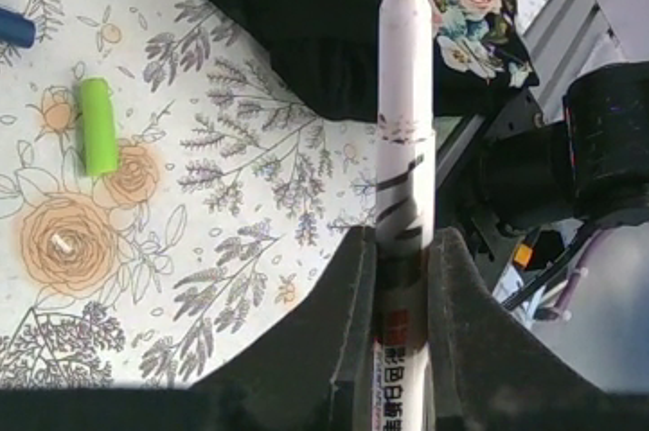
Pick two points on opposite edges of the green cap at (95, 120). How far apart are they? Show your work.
Actual span ≈ 4.3 cm
Endpoints: (89, 77), (103, 177)
Span in pixels = √((103 - 89)² + (177 - 77)²) = 101 px
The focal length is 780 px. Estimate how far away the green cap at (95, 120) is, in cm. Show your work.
Distance = focal length × actual span / span in pixels = 780 × 4.3 / 101 = 33.2 cm
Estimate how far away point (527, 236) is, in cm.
56.2
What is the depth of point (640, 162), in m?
0.418
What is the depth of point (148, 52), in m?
0.358
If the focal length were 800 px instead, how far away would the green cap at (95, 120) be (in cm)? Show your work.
Distance = focal length × actual span / span in pixels = 800 × 4.3 / 101 = 34.1 cm
